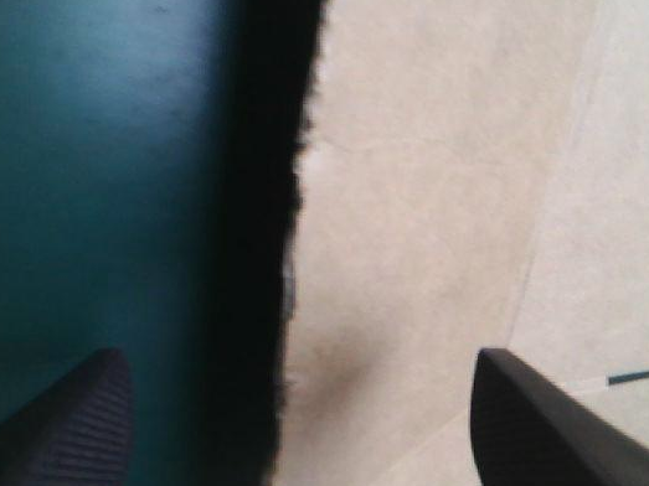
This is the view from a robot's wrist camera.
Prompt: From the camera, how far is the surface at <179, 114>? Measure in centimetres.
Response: 12.2 centimetres

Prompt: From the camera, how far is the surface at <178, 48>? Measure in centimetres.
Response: 11.7 centimetres

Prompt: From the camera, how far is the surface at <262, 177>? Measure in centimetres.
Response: 13.5 centimetres

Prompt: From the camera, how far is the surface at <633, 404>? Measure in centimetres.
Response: 25.6 centimetres

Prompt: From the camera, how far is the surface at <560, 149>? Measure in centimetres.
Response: 18.2 centimetres

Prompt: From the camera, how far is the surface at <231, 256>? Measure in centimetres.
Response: 14.0 centimetres

